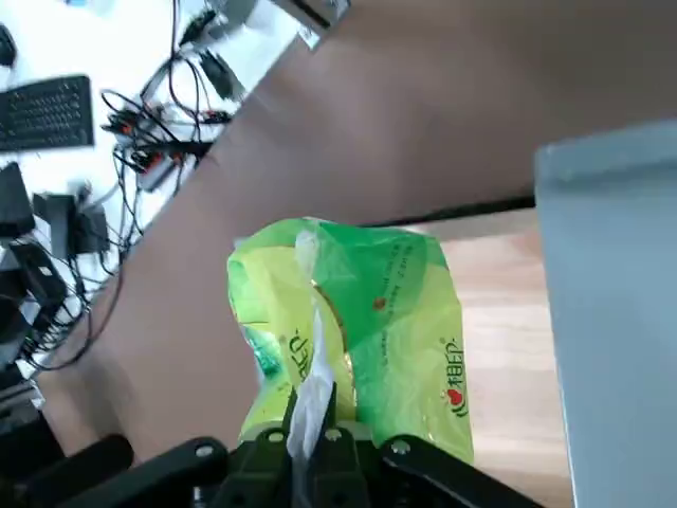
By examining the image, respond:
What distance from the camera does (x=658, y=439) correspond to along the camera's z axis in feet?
0.578

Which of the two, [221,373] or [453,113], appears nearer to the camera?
[453,113]

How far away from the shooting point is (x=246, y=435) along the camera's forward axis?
116mm

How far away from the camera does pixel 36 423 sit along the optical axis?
1042 millimetres

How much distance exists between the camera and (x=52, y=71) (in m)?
0.883

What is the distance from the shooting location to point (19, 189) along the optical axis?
973 mm

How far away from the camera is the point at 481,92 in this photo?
511 mm

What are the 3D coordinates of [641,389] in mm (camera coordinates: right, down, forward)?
(132, 59, 177)

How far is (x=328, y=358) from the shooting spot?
12.8 cm

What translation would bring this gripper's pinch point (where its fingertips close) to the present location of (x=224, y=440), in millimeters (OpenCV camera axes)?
(-212, 300, 626)

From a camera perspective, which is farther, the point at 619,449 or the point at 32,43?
the point at 32,43

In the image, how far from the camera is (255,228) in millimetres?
691

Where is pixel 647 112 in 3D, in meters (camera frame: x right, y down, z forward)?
(0.333, -0.155, 0.439)

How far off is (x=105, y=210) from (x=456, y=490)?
37.12 inches

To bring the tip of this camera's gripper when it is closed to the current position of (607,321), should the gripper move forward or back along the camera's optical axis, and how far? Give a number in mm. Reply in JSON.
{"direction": "forward", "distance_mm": 27}

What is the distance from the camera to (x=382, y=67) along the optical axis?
1.848 ft

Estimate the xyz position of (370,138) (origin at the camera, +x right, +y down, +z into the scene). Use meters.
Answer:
(0.044, -0.167, 0.583)

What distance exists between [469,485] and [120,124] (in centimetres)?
84.4

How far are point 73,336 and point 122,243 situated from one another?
0.303 m

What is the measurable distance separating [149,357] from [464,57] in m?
0.797

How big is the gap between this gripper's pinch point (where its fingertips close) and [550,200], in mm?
139

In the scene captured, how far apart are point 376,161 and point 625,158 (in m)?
0.417

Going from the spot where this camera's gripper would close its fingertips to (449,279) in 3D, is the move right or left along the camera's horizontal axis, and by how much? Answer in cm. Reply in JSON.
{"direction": "right", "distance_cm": 5.0}

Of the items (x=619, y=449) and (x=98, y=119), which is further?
(x=98, y=119)

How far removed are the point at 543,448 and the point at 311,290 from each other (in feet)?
1.166

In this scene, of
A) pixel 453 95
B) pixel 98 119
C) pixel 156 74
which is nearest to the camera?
pixel 453 95

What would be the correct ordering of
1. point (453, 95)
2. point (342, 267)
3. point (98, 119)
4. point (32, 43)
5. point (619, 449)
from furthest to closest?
point (32, 43) > point (98, 119) > point (453, 95) > point (619, 449) > point (342, 267)
